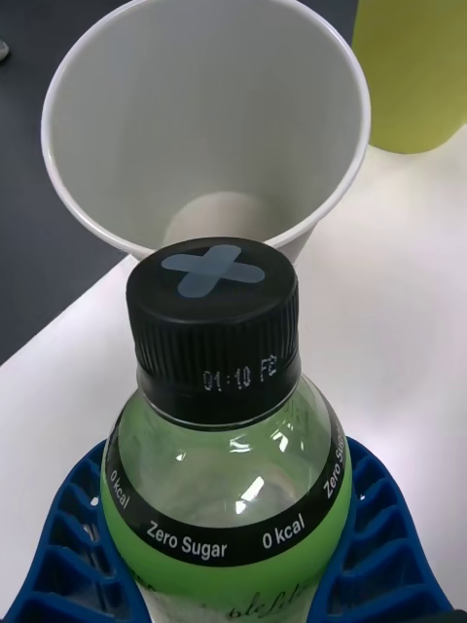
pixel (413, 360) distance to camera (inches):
16
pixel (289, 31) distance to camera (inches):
11
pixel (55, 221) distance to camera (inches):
50
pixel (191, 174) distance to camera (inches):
17
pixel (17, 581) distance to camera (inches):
15
